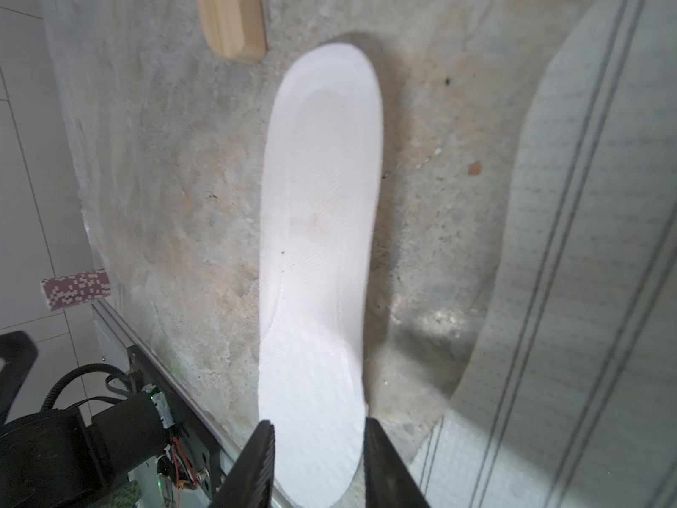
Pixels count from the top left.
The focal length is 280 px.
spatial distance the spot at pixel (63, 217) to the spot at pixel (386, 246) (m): 0.56
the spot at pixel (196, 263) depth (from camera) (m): 0.21
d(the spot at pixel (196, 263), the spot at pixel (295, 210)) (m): 0.12
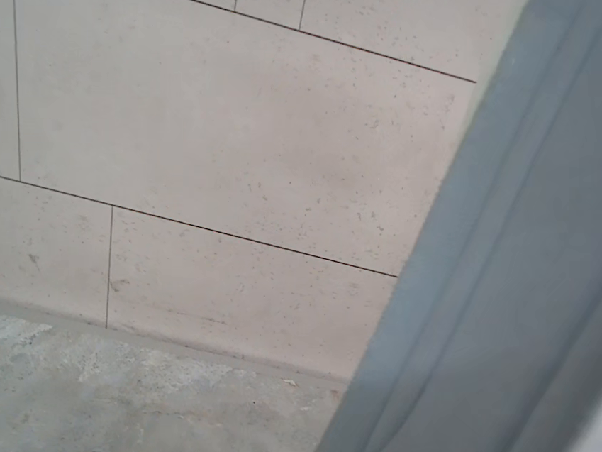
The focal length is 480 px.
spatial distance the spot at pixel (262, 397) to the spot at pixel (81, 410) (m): 0.10
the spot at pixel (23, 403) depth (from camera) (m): 0.25
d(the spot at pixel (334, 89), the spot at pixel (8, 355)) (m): 0.24
